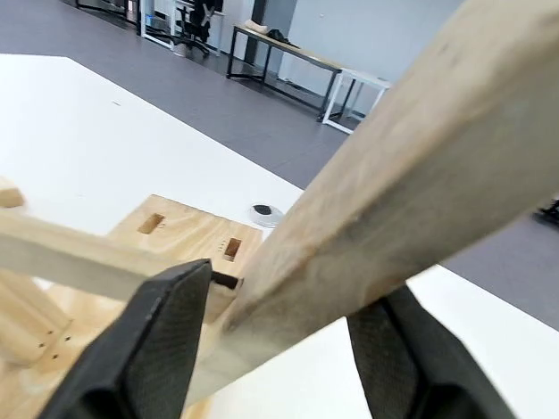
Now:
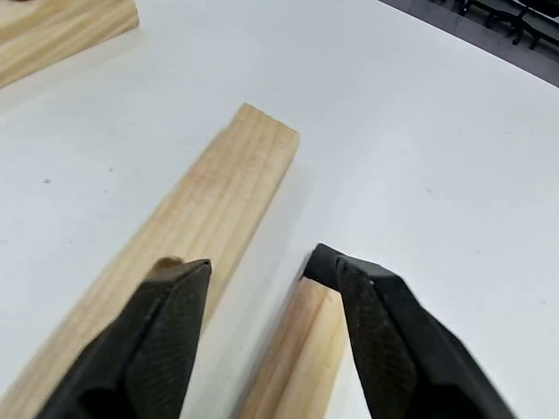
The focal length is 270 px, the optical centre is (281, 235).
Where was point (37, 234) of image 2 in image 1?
out of view
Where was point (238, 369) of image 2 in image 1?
out of view
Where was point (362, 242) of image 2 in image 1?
out of view
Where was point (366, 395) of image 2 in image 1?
on the gripper
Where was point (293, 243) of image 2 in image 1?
out of view
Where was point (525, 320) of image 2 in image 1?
out of view
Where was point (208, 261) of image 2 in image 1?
on the gripper
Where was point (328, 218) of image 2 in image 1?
out of view
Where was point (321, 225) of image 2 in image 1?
out of view
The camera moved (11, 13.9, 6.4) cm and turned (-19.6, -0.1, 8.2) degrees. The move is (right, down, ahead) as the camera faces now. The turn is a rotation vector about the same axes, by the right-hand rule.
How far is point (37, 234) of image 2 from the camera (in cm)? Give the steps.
In image 1: out of view, so can't triangulate
Estimated depth: about 11.3 cm
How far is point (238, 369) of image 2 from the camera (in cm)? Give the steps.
In image 1: out of view, so can't triangulate
Estimated depth: about 10.1 cm
